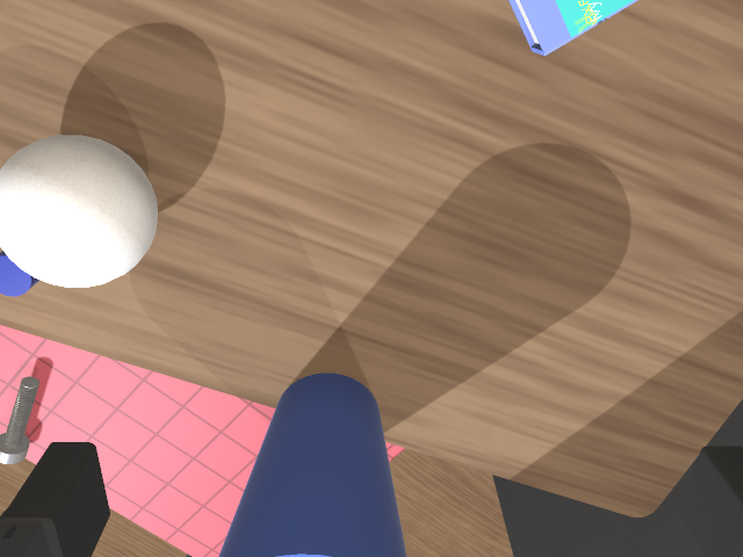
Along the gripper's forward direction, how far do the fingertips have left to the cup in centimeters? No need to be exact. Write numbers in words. eight centimetres
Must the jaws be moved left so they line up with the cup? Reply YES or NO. YES
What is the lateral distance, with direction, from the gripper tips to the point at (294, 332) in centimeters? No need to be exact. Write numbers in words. left by four centimetres
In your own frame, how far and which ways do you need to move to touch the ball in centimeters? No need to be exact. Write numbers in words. left by ten centimetres, up by one centimetre, forward by eleven centimetres
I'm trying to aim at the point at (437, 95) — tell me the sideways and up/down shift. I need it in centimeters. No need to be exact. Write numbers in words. right by two centimetres, up by four centimetres
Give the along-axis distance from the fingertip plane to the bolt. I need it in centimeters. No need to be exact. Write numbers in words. fifteen centimetres
